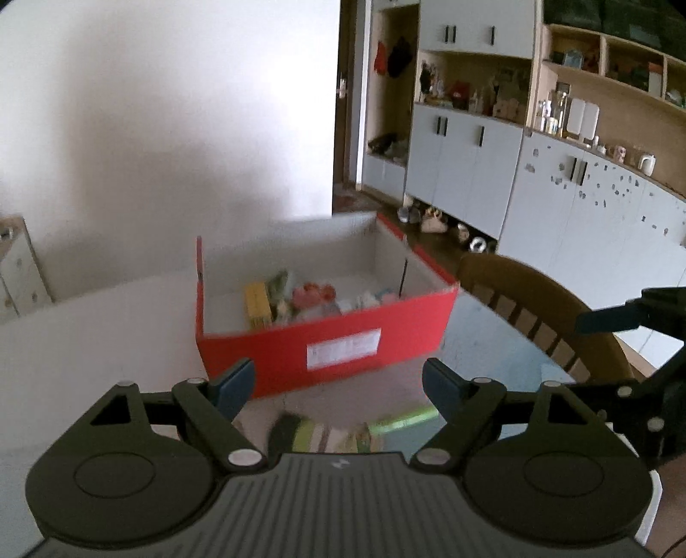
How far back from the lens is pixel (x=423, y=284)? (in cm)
around 38.8 centimeters
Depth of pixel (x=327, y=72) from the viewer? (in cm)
around 103.2 centimeters
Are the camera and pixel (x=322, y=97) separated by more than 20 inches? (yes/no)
yes
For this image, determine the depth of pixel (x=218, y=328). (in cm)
around 40.3 centimeters
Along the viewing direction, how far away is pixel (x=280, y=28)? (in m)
around 0.848 meters
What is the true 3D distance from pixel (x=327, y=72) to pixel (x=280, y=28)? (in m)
around 0.261 meters
